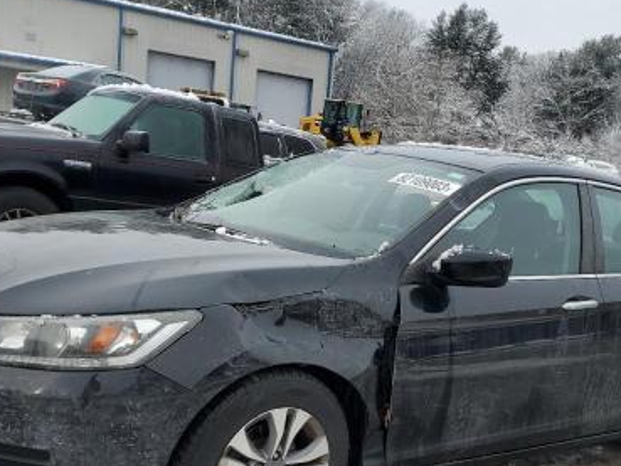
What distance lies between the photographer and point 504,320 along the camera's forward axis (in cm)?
383

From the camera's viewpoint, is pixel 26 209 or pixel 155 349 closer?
pixel 155 349

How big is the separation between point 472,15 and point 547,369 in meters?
62.7

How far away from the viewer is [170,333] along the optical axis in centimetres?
301

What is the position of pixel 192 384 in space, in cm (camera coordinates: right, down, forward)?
(-39, 50, 297)

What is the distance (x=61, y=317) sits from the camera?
2965 millimetres

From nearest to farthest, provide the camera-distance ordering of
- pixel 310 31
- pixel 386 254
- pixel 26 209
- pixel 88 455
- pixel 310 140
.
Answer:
pixel 88 455
pixel 386 254
pixel 26 209
pixel 310 140
pixel 310 31

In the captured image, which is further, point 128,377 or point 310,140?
point 310,140

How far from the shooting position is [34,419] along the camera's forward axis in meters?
2.87

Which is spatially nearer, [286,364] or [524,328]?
[286,364]

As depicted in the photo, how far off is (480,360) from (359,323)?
650mm

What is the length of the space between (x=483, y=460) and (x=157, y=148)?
5263 mm

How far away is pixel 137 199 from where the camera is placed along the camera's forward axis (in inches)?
321

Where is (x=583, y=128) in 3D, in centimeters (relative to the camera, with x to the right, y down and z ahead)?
(1963, -750, 6546)

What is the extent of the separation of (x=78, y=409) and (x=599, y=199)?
2819mm

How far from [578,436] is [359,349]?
1555 millimetres

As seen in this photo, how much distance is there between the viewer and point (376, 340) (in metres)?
3.45

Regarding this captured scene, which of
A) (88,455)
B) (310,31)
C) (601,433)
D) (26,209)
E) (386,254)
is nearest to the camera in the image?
(88,455)

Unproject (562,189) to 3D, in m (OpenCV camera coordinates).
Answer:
(1.22, -0.21, 4.37)

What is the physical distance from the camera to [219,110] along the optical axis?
29.2 feet

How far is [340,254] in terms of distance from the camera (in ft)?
11.9

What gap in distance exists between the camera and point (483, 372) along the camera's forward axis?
377cm

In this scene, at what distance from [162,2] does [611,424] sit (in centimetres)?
6099
